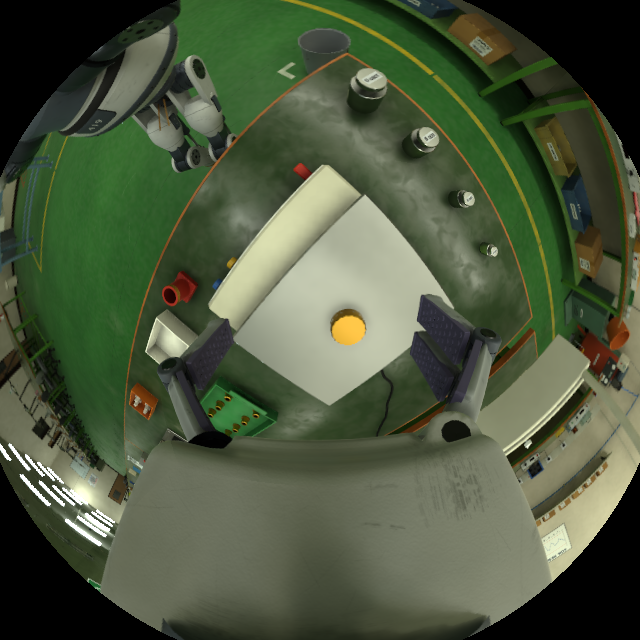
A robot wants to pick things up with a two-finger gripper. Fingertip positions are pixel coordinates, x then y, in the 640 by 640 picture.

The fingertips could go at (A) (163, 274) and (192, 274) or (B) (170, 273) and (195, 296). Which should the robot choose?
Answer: B

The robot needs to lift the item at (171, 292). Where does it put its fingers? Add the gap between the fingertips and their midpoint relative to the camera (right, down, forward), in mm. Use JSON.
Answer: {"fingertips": [[165, 280], [193, 303]], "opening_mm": 74, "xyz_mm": [-252, -50, 317]}

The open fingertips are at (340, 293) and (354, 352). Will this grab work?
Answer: Yes

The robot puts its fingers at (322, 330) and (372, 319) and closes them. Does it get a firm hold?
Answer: Yes

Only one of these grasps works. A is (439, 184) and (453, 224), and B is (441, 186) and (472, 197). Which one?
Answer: B

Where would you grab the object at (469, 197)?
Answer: [[454, 184], [459, 214]]

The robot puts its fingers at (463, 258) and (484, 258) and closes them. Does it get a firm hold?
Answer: No

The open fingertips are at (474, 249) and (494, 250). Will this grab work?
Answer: Yes

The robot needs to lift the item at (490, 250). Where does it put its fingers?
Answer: [[483, 237], [485, 260]]

